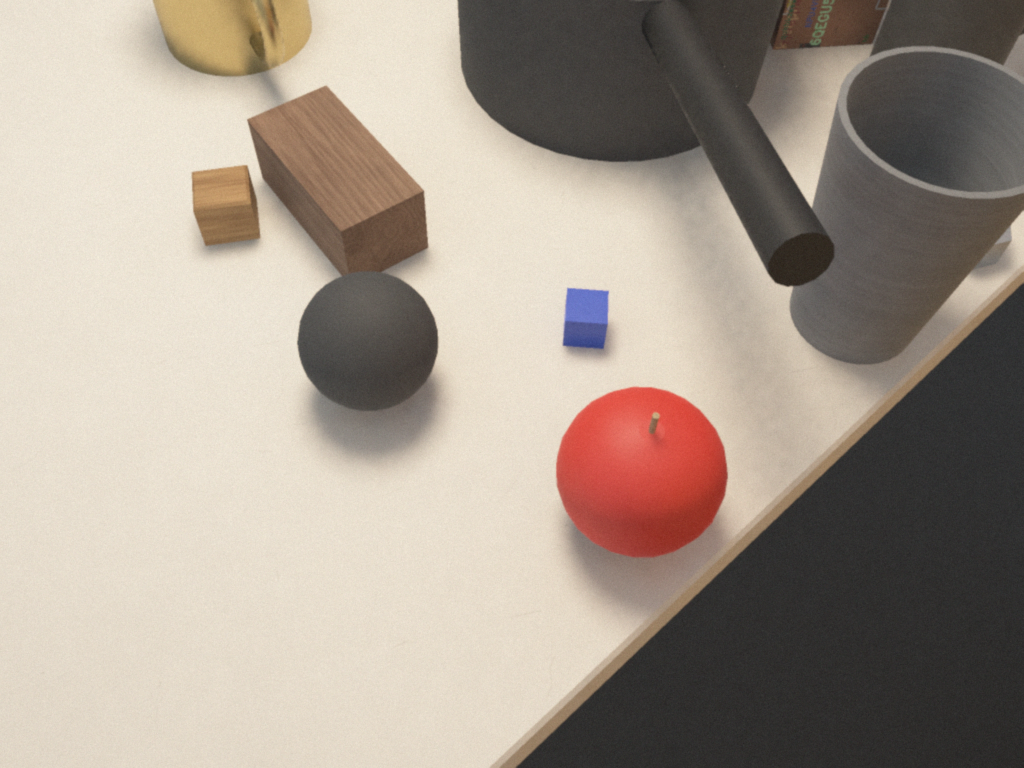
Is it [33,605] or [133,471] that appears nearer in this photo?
[33,605]

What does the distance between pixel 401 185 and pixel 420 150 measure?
0.241 ft

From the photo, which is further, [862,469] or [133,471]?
[862,469]

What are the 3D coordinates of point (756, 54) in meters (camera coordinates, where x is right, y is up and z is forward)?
(0.121, 0.163, 0.478)

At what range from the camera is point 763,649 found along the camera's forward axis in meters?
1.168

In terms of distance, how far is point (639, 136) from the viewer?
481mm

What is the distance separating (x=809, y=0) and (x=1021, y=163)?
20.2cm

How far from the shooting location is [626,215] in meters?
0.475

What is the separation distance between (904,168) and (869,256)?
0.219 feet

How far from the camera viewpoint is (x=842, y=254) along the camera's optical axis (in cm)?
37.8

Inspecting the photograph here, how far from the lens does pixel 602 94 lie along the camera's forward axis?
1.507 ft

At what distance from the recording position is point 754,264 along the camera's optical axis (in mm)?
459

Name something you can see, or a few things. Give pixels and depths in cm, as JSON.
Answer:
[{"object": "cup", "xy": [900, 215], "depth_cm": 34.3}, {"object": "cube", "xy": [225, 205], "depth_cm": 43.9}]

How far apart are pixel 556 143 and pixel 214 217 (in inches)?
6.79

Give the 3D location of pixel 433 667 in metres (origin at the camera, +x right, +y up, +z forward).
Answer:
(-0.028, -0.102, 0.350)

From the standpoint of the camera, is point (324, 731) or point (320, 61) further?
point (320, 61)

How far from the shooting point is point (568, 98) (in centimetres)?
46.6

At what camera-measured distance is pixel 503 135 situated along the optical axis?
50.5cm
